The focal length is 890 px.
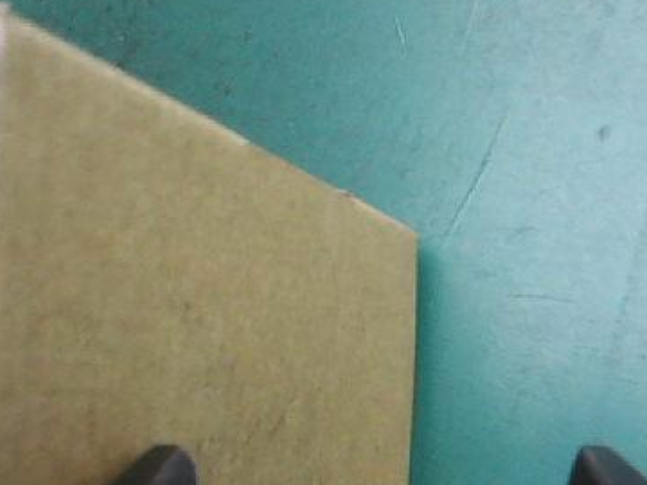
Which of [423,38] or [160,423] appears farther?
[423,38]

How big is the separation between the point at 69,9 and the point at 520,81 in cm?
17.0

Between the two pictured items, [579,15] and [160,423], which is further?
[579,15]

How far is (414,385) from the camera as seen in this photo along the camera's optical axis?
0.275m

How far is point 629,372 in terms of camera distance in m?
0.257

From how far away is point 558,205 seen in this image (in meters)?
0.273

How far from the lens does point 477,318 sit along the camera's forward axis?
27.4cm

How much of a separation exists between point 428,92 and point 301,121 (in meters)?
0.045

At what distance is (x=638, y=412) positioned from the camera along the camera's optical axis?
0.255 metres

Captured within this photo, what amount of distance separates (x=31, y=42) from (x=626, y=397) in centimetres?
20.9

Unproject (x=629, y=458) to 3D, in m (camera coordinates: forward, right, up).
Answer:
(0.253, 0.089, -0.063)

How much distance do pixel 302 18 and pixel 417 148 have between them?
0.063 meters

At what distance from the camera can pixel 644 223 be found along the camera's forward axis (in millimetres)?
264

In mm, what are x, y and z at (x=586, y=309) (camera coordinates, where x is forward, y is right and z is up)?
(265, 80, -20)

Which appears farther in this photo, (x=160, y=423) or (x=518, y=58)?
(x=518, y=58)

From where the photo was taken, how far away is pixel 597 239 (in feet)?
0.877

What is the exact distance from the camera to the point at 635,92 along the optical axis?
0.893 ft

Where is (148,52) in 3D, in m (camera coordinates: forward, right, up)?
(0.327, -0.063, 0.068)

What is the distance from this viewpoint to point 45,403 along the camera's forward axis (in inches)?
4.05

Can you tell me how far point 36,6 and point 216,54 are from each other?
77 mm

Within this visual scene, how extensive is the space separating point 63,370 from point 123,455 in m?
0.018
